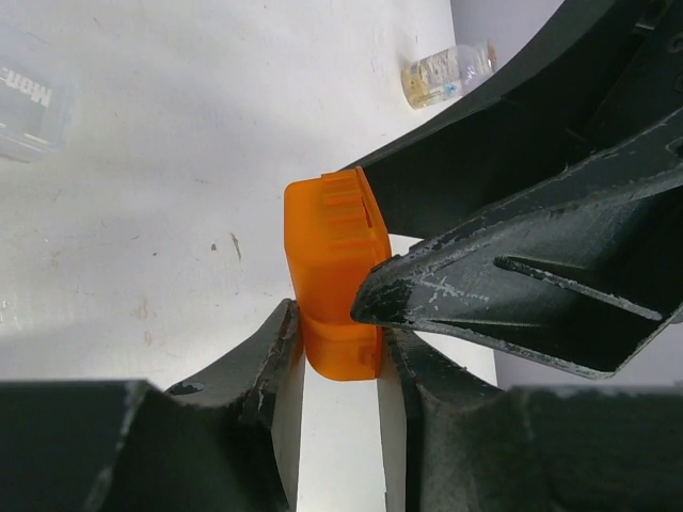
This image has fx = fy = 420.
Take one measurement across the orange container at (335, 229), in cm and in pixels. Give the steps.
Actual size ≈ 6.1 cm
Opposite edges: (323, 176), (364, 378)
Size in pixels = √((364 − 323)² + (378 − 176)²) = 206 px
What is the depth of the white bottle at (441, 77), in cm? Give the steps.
Actual size ≈ 9.9 cm
Opposite edges: (404, 93), (495, 56)
Size in pixels = √((495 − 404)² + (93 − 56)²) = 98 px
Distance = focal length × actual size / size in pixels = 420 × 9.9 / 98 = 42.4 cm
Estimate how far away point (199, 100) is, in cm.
23.3
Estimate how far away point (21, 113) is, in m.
0.143
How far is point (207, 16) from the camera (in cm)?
24.4
